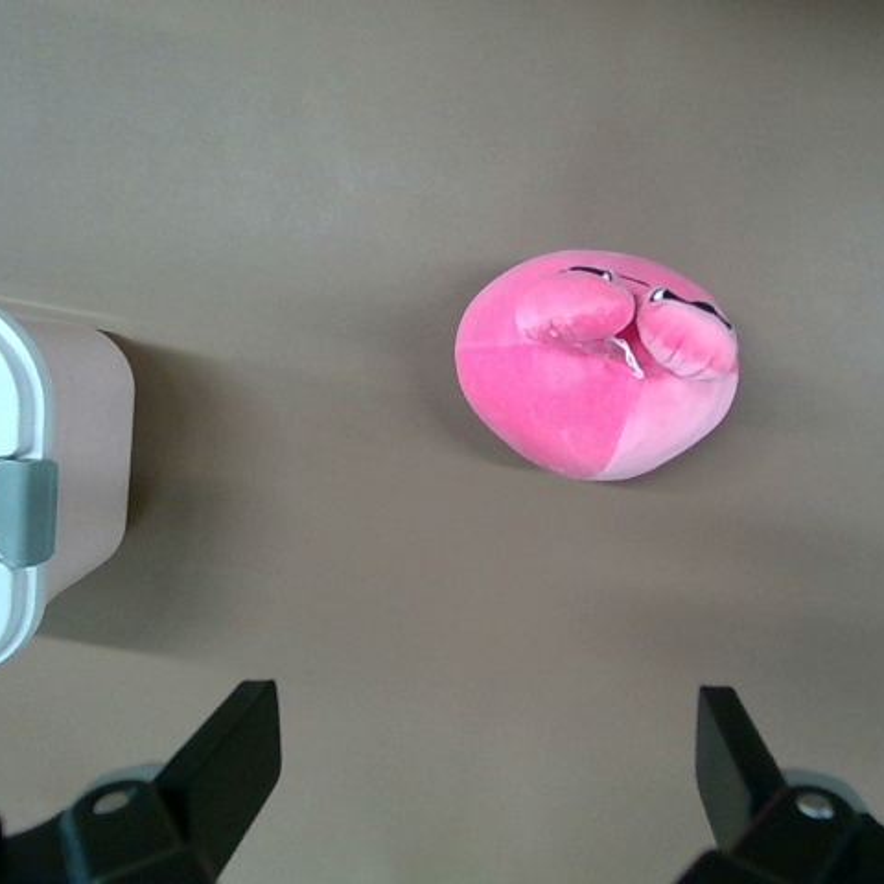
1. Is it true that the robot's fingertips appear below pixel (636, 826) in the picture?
No.
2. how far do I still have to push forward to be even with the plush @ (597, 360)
23 cm in the pointing direction.
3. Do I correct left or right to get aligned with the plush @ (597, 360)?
The answer is right.
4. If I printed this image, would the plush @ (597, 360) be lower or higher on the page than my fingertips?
In the image, the plush @ (597, 360) appears higher than the fingertips.
